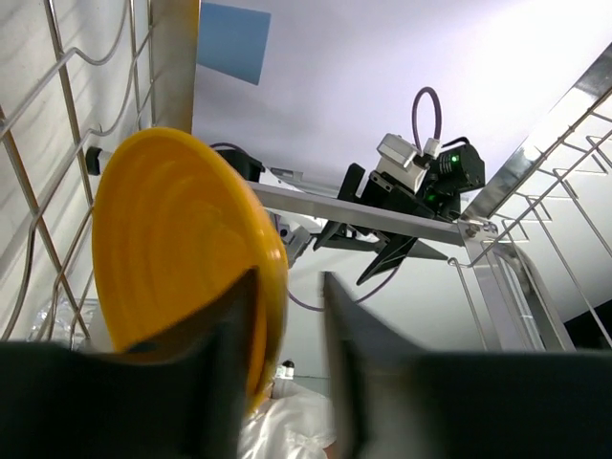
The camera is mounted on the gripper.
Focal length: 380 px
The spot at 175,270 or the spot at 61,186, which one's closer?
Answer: spot at 175,270
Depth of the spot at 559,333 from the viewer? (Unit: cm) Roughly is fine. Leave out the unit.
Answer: 32
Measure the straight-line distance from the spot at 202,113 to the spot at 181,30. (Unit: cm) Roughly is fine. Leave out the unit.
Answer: 65
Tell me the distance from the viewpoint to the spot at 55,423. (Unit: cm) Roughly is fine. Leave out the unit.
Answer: 3
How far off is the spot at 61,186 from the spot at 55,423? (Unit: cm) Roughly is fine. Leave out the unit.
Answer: 28
